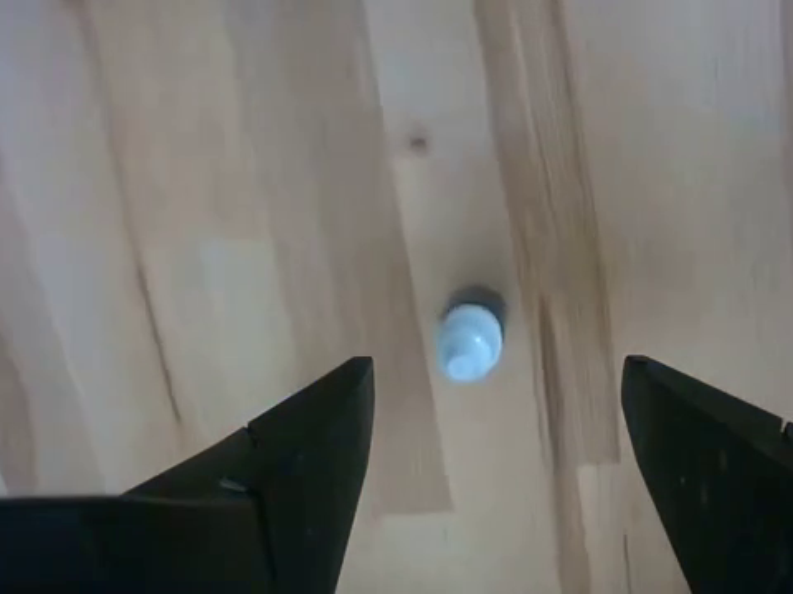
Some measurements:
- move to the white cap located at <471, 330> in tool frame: 0.8 cm left, 0.1 cm up and 2.5 cm forward
